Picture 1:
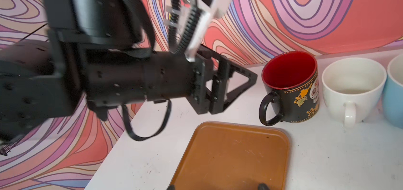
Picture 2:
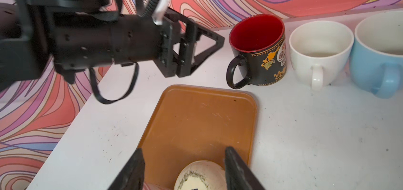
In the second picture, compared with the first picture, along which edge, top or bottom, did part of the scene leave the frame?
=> Top
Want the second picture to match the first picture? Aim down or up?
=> Up
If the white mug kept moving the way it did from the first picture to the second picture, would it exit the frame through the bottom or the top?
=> The top
